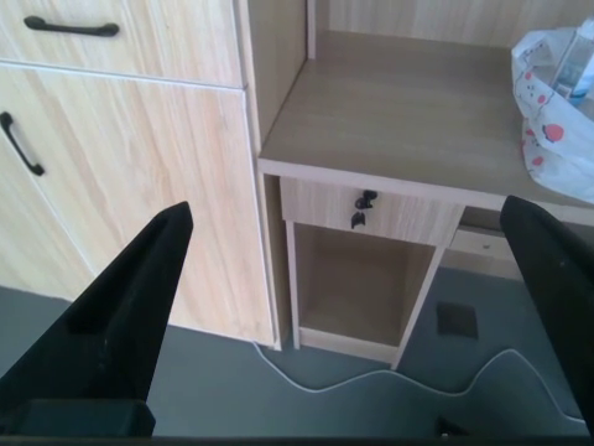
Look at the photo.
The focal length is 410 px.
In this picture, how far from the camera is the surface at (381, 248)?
It's 1173 mm away.
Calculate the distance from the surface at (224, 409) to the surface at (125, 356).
That's roughly 1043 mm.
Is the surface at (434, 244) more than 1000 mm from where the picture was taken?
no
